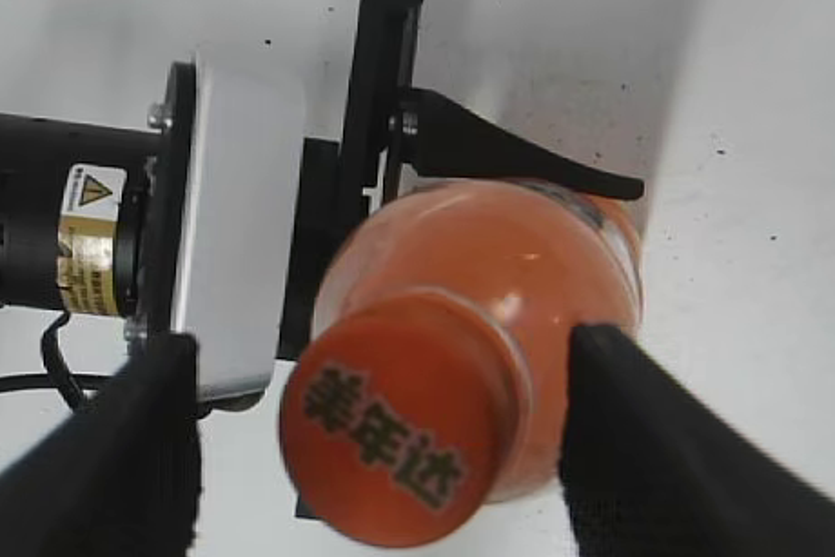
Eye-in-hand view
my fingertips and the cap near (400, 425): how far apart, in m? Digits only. 0.017
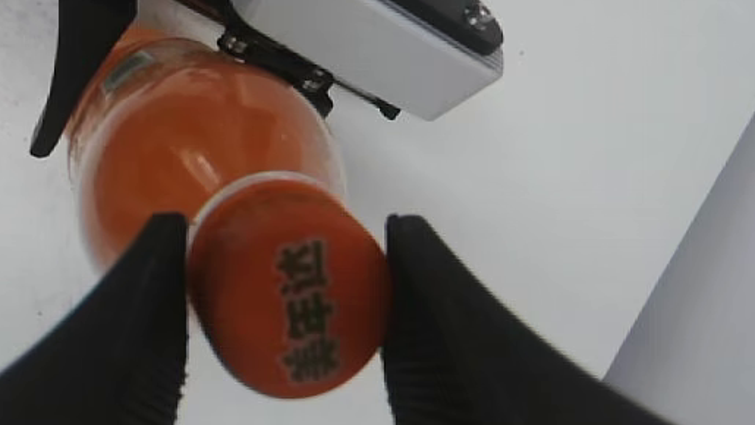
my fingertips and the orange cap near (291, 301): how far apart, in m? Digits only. 0.018
